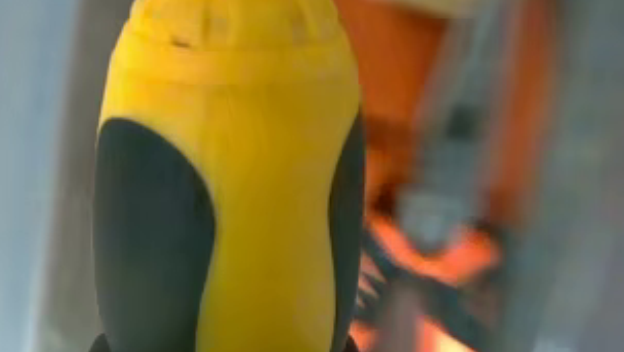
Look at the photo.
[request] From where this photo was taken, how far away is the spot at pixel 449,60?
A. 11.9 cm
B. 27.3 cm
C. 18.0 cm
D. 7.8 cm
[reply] C
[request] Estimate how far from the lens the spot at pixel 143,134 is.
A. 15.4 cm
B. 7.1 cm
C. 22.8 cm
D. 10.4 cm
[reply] B
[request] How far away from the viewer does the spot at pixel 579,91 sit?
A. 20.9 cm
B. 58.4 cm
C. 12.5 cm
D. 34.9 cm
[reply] A
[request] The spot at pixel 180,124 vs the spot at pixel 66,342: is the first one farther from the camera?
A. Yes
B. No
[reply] B
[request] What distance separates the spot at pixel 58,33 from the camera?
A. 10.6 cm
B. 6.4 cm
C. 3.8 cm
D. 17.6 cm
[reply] D
